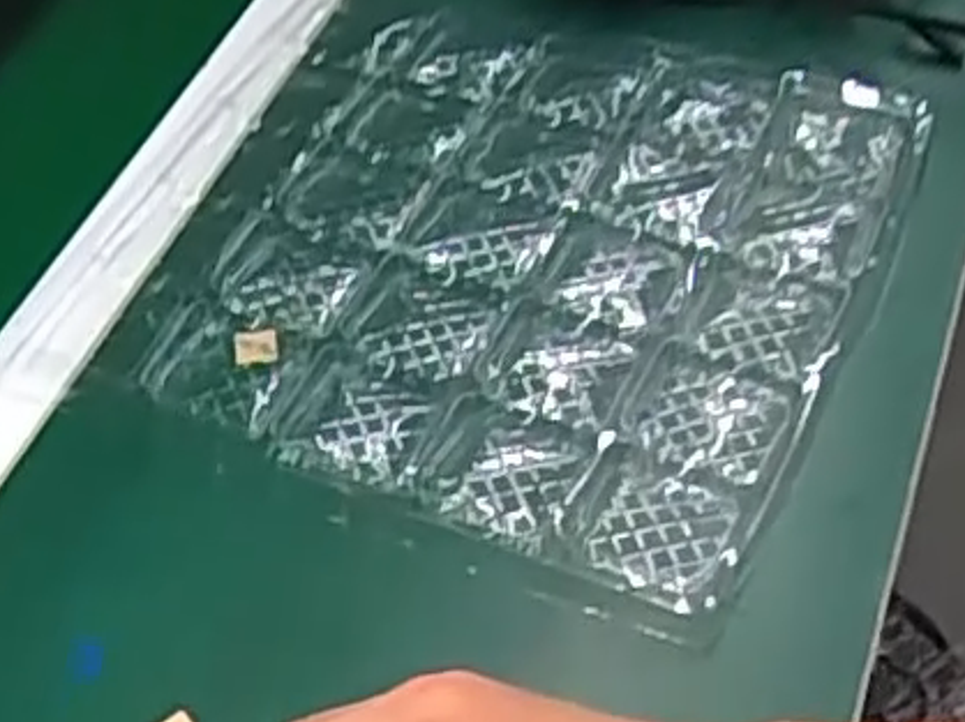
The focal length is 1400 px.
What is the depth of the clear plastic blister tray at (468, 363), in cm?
53.1
